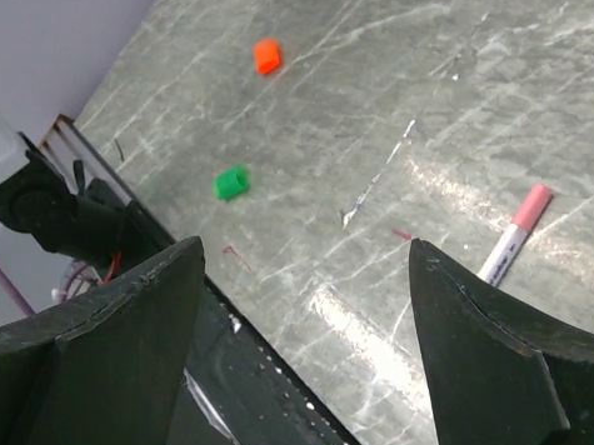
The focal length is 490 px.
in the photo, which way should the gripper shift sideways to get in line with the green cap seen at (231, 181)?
left
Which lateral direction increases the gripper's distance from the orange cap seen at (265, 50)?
right
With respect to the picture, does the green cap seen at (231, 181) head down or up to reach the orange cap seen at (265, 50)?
up
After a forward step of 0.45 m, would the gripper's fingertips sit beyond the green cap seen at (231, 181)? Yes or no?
yes
